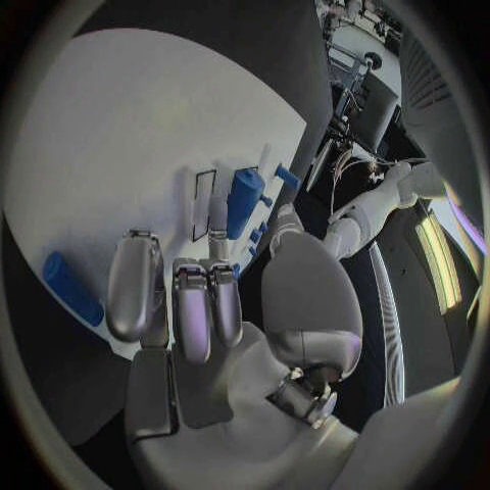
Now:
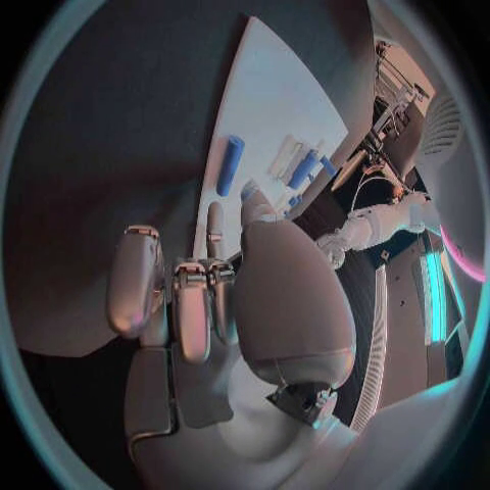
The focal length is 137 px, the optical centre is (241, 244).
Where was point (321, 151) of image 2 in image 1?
[269, 162]
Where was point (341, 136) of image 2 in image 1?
[298, 131]
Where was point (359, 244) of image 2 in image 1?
[349, 250]
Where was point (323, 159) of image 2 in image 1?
[278, 171]
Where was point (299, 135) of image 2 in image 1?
[211, 156]
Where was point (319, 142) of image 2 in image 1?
[262, 150]
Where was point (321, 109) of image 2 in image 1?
[240, 97]
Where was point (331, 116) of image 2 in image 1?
[269, 105]
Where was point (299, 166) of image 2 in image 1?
[229, 206]
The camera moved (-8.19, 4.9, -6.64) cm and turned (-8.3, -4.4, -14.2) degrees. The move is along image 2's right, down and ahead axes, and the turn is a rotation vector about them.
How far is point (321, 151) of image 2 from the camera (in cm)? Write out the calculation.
In image 1: (269, 162)
Lens distortion: too large to triangulate
Depth ≈ 23.6 cm
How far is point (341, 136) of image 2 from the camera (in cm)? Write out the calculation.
In image 1: (298, 131)
Lens distortion: too large to triangulate
Depth ≈ 24.5 cm
